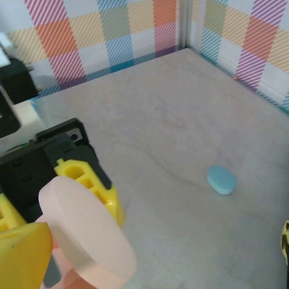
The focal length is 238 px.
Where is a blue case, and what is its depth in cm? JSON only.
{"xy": [221, 180], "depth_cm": 44.9}
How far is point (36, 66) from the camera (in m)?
0.66
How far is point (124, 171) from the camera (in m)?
0.50
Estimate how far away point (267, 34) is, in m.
0.59
